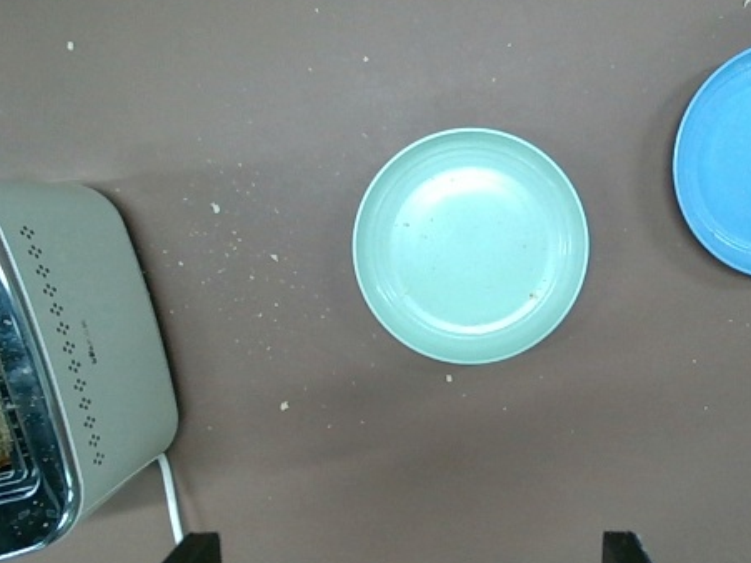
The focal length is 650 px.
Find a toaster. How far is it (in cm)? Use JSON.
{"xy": [34, 260], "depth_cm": 41.3}
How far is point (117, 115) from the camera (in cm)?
54.4
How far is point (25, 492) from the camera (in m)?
0.405
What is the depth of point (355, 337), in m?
0.574
